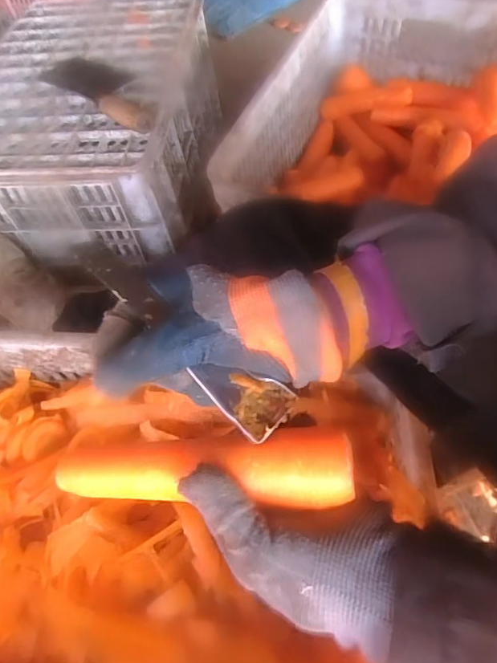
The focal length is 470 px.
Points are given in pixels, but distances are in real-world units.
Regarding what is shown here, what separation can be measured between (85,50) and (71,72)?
6.9cm

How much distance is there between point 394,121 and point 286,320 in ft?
2.27

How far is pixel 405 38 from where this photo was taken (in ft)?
2.43

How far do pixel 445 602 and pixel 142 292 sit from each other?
0.22 meters

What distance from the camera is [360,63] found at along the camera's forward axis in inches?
30.78

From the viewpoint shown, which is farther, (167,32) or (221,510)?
(167,32)

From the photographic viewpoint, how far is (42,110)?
0.65m

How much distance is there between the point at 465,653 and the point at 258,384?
0.15 meters

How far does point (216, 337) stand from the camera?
0.26 meters

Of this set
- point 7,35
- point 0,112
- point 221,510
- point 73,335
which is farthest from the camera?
point 7,35

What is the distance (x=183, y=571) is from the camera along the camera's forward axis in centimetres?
39.9

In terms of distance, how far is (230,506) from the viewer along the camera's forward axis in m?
0.26

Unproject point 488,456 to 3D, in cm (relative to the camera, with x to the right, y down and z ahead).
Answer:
(15.7, 8.0, 31.5)

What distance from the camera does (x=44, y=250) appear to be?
0.70 m

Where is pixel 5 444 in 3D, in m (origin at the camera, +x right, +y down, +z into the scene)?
(-0.240, 0.108, 0.490)

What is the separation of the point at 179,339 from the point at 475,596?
18.1 centimetres

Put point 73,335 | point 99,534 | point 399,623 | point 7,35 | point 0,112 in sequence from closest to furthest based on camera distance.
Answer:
point 399,623 → point 99,534 → point 73,335 → point 0,112 → point 7,35

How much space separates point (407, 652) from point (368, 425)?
27.7 cm

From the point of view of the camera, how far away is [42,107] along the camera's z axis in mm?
655

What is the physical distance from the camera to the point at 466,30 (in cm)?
70.4

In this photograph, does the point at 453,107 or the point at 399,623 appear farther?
the point at 453,107

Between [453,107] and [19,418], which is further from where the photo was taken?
[453,107]

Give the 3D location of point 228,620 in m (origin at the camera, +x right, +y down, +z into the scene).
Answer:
(-0.015, 0.219, 0.393)
